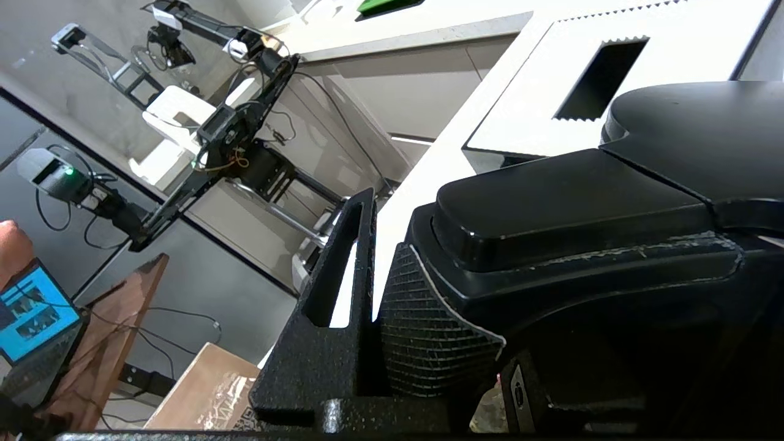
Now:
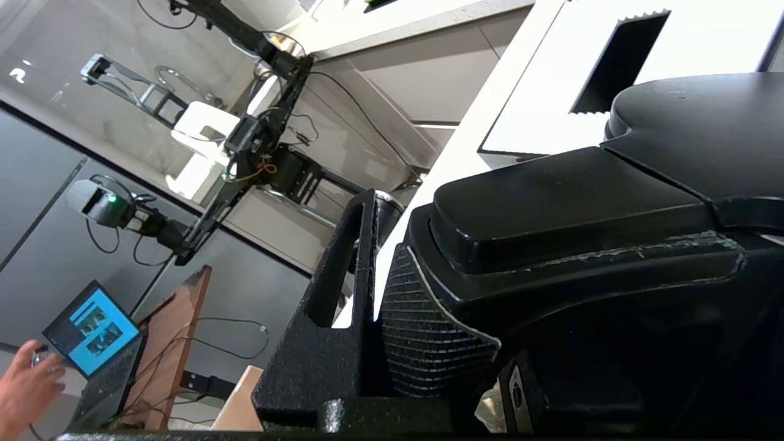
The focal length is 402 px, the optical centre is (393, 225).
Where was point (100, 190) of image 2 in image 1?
[57, 161]
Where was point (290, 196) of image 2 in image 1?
[260, 192]
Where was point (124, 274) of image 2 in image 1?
[70, 255]
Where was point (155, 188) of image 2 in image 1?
[116, 169]
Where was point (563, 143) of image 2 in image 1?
[549, 146]
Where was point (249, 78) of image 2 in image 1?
[229, 72]
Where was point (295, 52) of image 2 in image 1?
[280, 52]
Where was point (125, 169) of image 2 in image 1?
[86, 145]
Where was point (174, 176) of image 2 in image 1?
[138, 161]
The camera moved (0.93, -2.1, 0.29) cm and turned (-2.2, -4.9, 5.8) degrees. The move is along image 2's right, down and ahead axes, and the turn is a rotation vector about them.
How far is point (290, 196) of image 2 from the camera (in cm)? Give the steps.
In image 1: (260, 192)
Lens distortion: small
With the camera's turn undone = (260, 192) rotated by (2.2, 4.9, -5.8) degrees = (293, 189)
Parallax in y = 189 − 196 = -7 px, too small to triangulate
Estimated depth ≈ 129.5 cm
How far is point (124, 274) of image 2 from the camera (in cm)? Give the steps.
In image 1: (70, 255)
Lens distortion: small
With the camera's turn undone = (70, 255) rotated by (2.2, 4.9, -5.8) degrees = (128, 267)
Parallax in y = 267 − 274 = -7 px, too small to triangulate
Estimated depth ≈ 138.3 cm
